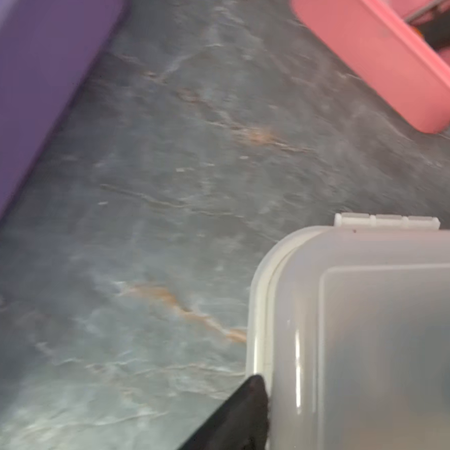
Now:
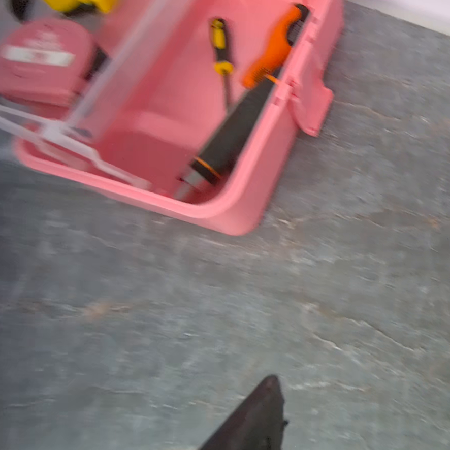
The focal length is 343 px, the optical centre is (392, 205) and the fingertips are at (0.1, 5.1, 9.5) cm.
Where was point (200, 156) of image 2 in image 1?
[418, 26]
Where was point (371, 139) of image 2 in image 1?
out of view
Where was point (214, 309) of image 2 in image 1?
[378, 196]
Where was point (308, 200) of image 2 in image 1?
out of view
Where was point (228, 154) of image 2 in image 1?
out of view
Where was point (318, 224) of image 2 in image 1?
out of view
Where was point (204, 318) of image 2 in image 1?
[367, 200]
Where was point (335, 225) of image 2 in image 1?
out of view
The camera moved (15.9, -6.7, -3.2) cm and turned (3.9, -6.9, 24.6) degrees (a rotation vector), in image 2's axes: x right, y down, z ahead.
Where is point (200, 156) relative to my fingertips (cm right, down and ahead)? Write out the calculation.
In image 1: (418, 26)
Lens distortion: small
Corrected for the turn = (418, 26) rotated by (-3.9, 6.9, -24.6) degrees = (387, 50)
Disparity in x = 387 − 200 = 187 px
Pixels from centre = 387 − 392 = -5 px
Depth = (focal length × move right − pixels from centre × move ahead) / disparity = (343 × 15.9 − (-5) × (-3.2)) / 187 = (5453.7 − 16) / 187 = 5437.7 / 187 = 29.1 cm
Right of the camera ≈ -16.4 cm
Down from the camera ≈ -3.9 cm
From the fingertips = (right, down, depth) − fingertips = (-16.4, -3.9, 29.1) − (0.1, 5.1, 9.5) = (-16.5, -9.0, 19.6) cm
Between the fingers? no
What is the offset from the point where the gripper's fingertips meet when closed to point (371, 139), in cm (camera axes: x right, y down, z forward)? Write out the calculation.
In image 1: out of view, so can't triangulate
Depth ≈ 33.4 cm
Right of the camera ≈ -2.0 cm
Down from the camera ≈ -6.0 cm
From the fingertips = (right, down, depth) − fingertips = (-2.0, -6.0, 33.4) − (0.1, 5.1, 9.5) = (-2.1, -11.1, 23.9) cm
Between the fingers? no
